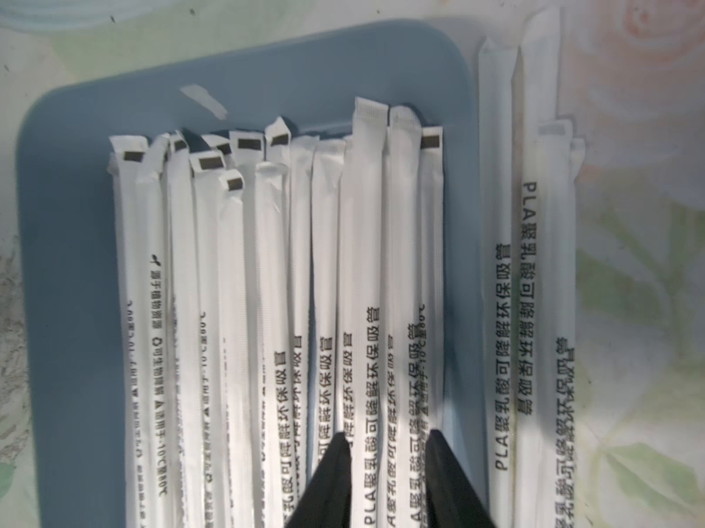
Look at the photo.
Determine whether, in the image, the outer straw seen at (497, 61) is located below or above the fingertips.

above

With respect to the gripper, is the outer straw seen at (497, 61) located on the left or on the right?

right

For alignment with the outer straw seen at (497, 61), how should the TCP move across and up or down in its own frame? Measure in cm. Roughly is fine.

right 5 cm, up 11 cm

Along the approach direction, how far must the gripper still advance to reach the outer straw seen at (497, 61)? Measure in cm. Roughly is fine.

9 cm

